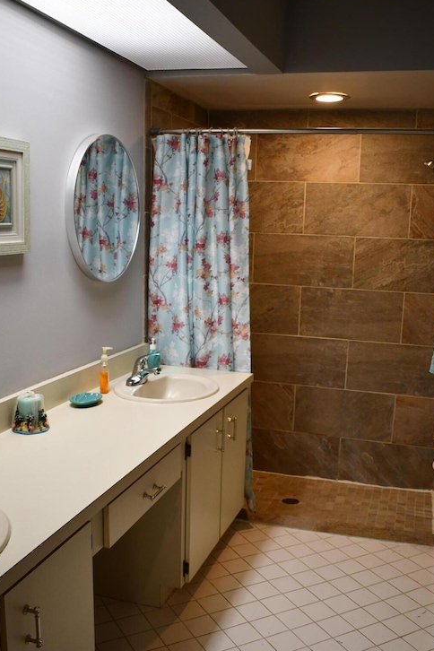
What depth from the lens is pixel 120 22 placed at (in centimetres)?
236

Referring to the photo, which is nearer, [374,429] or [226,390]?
[226,390]

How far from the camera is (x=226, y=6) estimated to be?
207 cm

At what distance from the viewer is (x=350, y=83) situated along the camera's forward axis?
119 inches

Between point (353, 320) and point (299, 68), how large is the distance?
4.78 feet

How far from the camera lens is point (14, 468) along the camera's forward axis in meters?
1.91

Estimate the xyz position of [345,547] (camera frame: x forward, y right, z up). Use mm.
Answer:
(3099, 597, -1029)

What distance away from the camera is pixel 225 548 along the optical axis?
120 inches

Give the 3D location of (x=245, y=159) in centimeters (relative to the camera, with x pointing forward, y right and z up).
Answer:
(308, 13, 74)

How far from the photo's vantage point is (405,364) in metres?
3.72

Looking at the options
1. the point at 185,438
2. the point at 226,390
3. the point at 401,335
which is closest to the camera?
the point at 185,438

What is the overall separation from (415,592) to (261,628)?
2.34 feet

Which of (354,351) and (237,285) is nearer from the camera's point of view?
(237,285)

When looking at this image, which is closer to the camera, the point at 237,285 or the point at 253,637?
the point at 253,637

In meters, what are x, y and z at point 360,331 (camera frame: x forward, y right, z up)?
(3.78, 0.80, -0.03)

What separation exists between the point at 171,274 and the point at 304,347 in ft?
3.44

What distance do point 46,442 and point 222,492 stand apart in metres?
1.02

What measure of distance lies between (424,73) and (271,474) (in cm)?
231

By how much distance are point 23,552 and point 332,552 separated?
6.36ft

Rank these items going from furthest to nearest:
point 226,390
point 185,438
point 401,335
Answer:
point 401,335 > point 226,390 > point 185,438

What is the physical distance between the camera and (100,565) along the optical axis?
2.62 meters

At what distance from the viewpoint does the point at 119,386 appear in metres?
2.85

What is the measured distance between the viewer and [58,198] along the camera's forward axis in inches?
98.2
